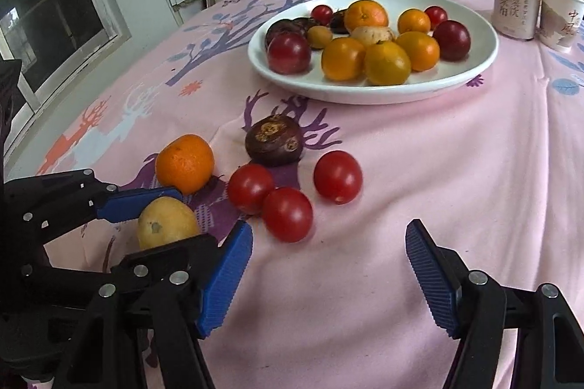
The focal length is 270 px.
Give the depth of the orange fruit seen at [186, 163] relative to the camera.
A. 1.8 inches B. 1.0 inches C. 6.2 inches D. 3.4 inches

C

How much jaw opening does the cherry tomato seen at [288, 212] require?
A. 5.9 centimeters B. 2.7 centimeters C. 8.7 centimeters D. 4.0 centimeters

B

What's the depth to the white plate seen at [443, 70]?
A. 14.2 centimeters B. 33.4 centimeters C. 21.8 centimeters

C

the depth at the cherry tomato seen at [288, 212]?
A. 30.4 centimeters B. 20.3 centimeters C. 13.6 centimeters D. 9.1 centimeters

C

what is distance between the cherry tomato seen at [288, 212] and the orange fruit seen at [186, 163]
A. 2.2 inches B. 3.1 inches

B

